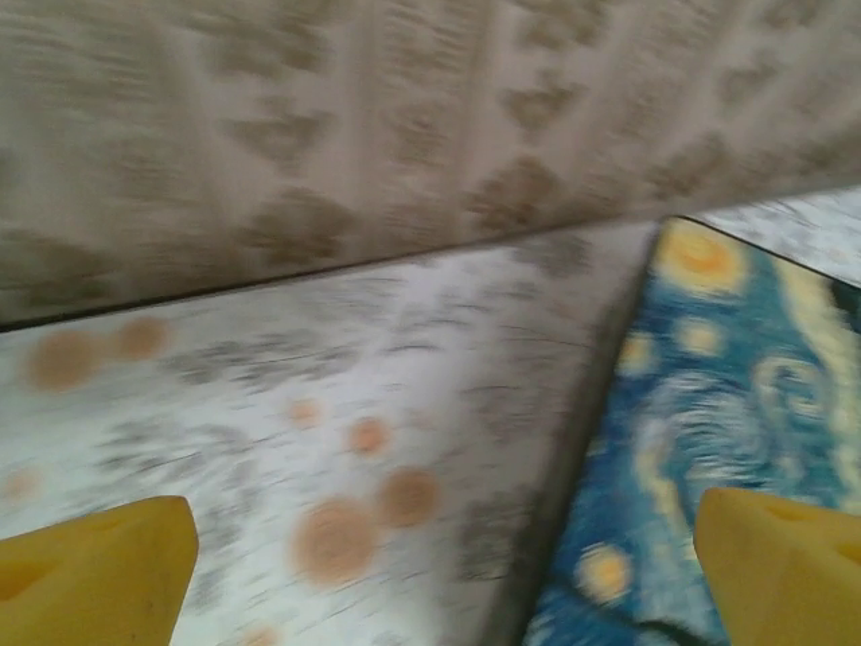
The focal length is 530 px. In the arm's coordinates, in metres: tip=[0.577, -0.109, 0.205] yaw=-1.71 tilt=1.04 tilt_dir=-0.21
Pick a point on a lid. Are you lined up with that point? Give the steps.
Lid: pixel (754, 404)
Going straight down, the gripper lands at: (404, 608)
Offset right in the image ≈ 0.142 m
Offset up in the image ≈ 0.067 m
Image right, in the arm's axes = (cos(yaw), sin(yaw)) = (cos(-1.71), sin(-1.71)) = (-0.139, -0.990)
Image up, in the arm's axes = (-sin(yaw), cos(yaw)) = (0.990, -0.139)
Move = offset right * image right + offset up * image up = 0.142 * (-0.139, -0.990) + 0.067 * (0.990, -0.139) = (0.047, -0.150) m
New position = tip + move = (0.577, -0.109) + (0.047, -0.150) = (0.624, -0.259) m
Length of the move = sqrt(0.047^2 + (-0.150)^2) = 0.157 m
Lined up (within 0.02 m)? 0.157 >= 0.02, so no
